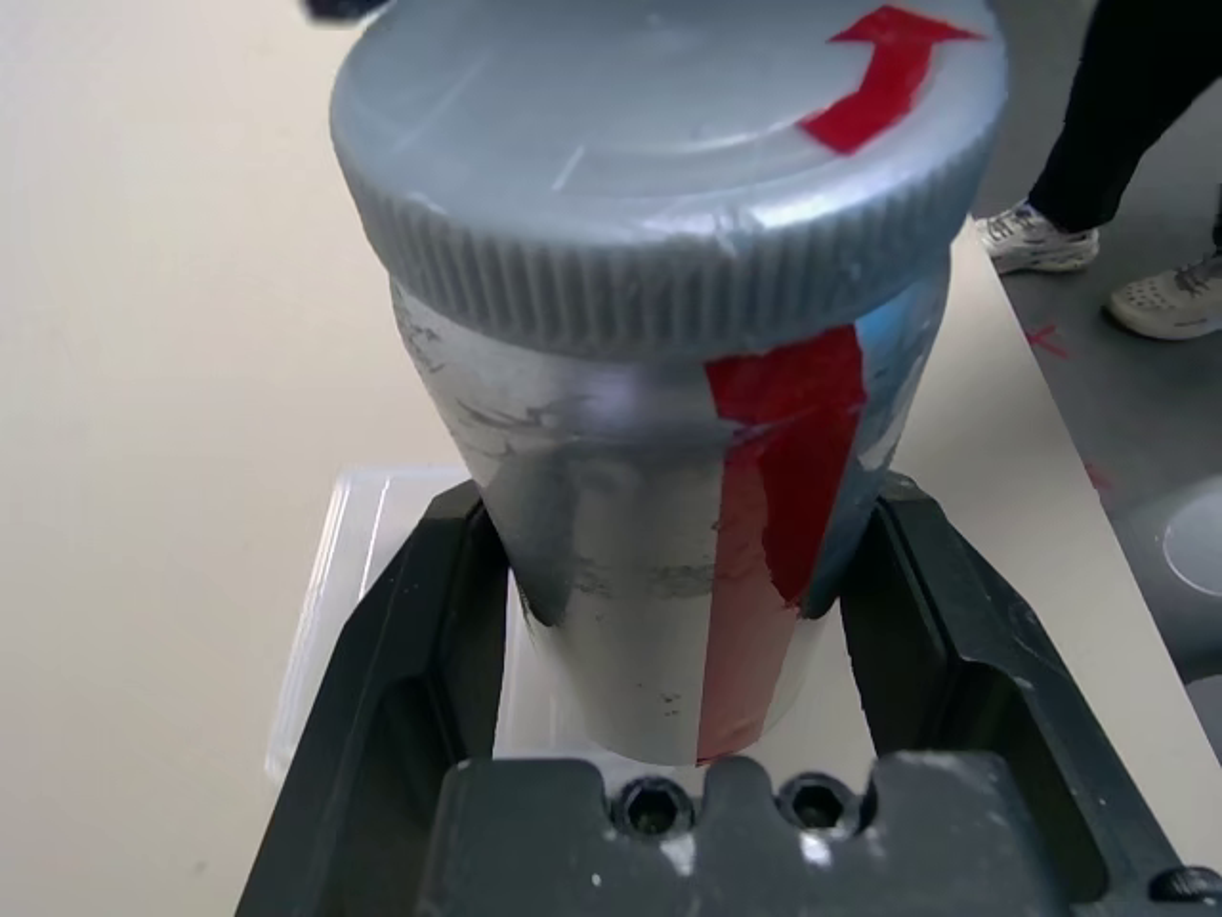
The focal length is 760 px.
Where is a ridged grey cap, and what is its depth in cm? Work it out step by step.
Location: (587, 176)
Edge pixels: (348, 179), (976, 179)
Size in pixels = 976 − 348 = 628 px
Physical size ≈ 4.8 cm
Depth = focal length × physical size / size in pixels = 760 × 4.8 / 628 = 5.8 cm
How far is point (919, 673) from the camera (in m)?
0.091
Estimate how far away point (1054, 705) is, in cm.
7.9
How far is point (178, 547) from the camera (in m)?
0.281
